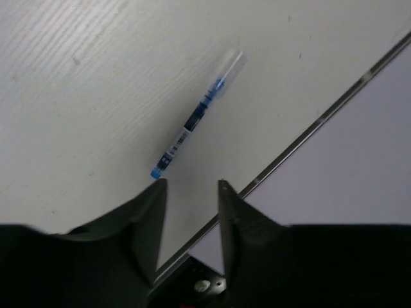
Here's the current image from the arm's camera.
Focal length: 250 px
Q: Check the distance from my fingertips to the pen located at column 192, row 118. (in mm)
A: Roughly 101 millimeters
